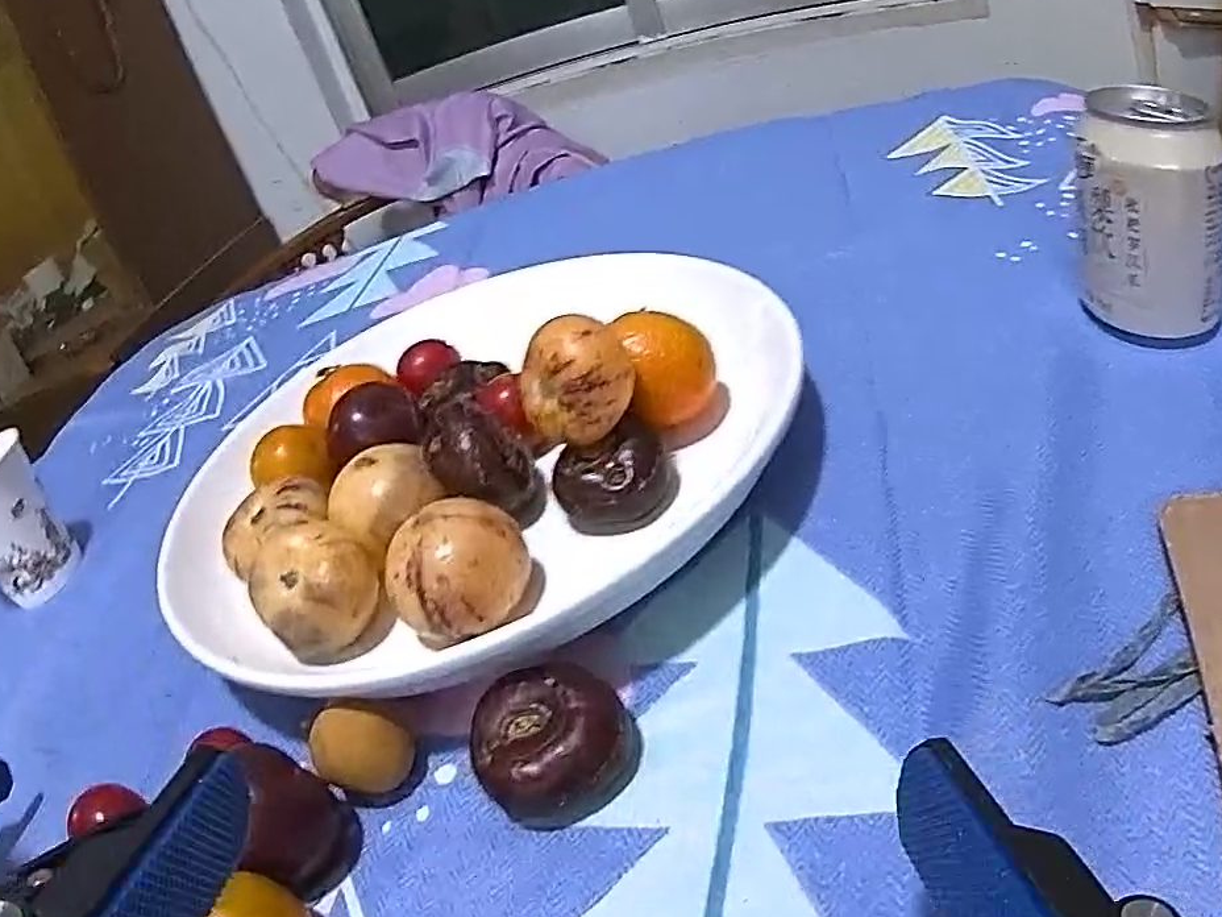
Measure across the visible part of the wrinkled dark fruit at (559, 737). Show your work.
Real span ≈ 4.0 cm
Edges: (478, 778), (623, 706)
Apparent span = √((623 - 478)² + (778 - 706)²) = 162 px
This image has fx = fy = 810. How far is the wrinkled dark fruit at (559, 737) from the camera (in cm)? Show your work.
Distance = focal length × real span / apparent span = 810 × 4.0 / 162 = 20.0 cm
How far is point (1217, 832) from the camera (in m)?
0.126
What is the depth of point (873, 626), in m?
0.208
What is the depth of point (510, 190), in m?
1.050
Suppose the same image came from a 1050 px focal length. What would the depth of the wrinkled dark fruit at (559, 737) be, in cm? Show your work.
Distance = focal length × real span / apparent span = 1050 × 4.0 / 162 = 25.9 cm
